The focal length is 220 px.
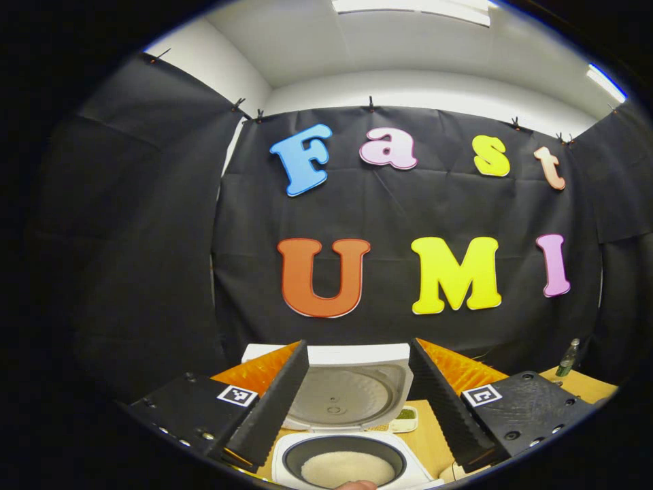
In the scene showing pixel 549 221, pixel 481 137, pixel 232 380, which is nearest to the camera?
pixel 232 380

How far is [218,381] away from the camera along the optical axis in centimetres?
7.6

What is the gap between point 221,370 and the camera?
631 mm

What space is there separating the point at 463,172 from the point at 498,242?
33.0 cm

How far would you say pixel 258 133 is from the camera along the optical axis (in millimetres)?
854

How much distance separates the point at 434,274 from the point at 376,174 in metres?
0.449

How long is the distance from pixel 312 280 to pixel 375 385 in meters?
0.480

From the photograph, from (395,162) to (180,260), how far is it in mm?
849

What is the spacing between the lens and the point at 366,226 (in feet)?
2.301

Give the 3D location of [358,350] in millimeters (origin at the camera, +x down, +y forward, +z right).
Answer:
(148, 238, 34)

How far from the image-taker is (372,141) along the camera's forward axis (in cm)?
75.1

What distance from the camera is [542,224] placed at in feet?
1.713

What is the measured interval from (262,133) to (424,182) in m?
0.748

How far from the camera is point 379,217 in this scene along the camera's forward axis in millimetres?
702

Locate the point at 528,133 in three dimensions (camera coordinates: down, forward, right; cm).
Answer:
(-65.4, 57.0, 95.1)

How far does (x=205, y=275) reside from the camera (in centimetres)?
68.5

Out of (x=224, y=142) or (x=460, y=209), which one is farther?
(x=224, y=142)

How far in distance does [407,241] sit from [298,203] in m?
0.401

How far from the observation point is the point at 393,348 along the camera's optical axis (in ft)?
0.771

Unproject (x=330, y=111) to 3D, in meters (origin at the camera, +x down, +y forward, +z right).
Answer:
(-0.683, 0.818, -0.011)

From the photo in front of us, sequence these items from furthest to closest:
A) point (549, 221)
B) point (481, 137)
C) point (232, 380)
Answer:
point (481, 137) > point (549, 221) > point (232, 380)

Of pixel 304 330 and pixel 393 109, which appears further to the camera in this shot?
pixel 393 109
